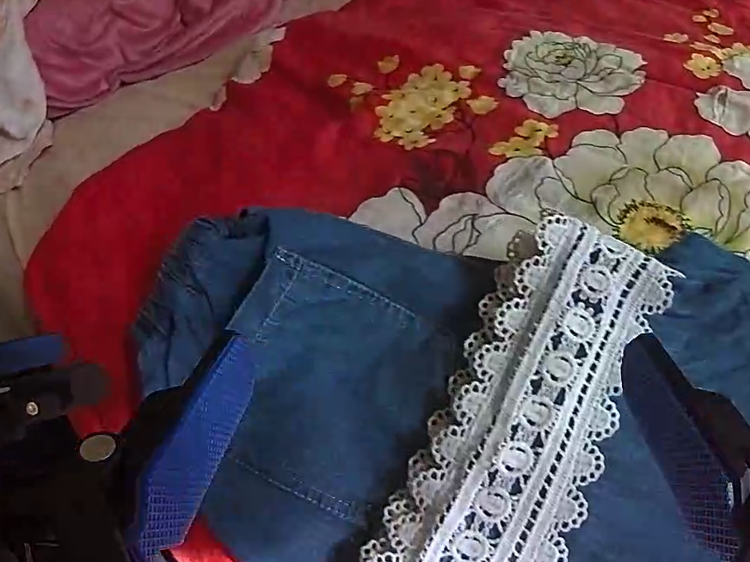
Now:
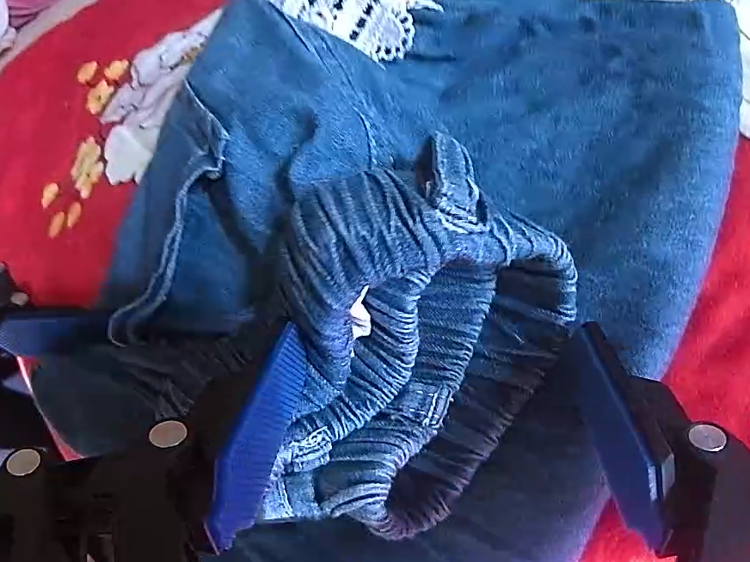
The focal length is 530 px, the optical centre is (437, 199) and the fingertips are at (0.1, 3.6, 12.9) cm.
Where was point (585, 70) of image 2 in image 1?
out of view
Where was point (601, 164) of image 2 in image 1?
out of view
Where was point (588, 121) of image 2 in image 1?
out of view
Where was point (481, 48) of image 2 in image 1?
[714, 312]
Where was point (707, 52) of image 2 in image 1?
out of view
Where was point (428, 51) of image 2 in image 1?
[678, 310]
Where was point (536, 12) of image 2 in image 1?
out of view
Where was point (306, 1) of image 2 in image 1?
[588, 258]
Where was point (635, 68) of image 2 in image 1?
out of view
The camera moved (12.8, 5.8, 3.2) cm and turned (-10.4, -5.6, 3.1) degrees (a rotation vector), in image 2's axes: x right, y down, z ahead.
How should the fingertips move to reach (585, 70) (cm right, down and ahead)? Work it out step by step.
Match in image 1: out of view, so can't triangulate
Depth ≈ 15.0 cm
Right of the camera ≈ 4.4 cm
Down from the camera ≈ -3.9 cm
From the fingertips = (right, down, depth) - fingertips = (4.4, -3.9, 15.0) - (0.1, 3.6, 12.9) = (4.3, -7.5, 2.1) cm
Between the fingers? no
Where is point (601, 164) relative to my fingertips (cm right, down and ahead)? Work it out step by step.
Match in image 1: out of view, so can't triangulate
Depth ≈ 13.5 cm
Right of the camera = (x - centre x) × depth / focal length = (601 - 437) × 13.5 / 530 = 4.2 cm
Down from the camera = (y - centre y) × depth / focal length = (164 - 199) × 13.5 / 530 = -0.9 cm
From the fingertips = (right, down, depth) - fingertips = (4.2, -0.9, 13.5) - (0.1, 3.6, 12.9) = (4.1, -4.5, 0.6) cm
Between the fingers? no
